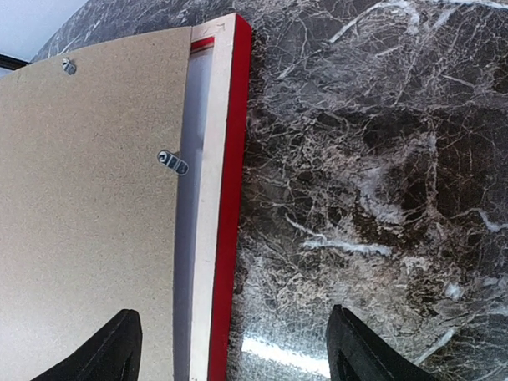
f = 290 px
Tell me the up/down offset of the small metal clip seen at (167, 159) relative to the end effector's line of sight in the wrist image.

A correction of 3.1 cm up.

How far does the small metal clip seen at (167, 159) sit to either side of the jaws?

I'd say 3.7 cm left.

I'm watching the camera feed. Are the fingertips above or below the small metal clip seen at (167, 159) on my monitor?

The fingertips appear below the small metal clip seen at (167, 159) in the camera image.

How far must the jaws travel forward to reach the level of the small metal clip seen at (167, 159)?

8.4 cm from the fingertips.

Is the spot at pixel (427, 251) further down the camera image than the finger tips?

No.

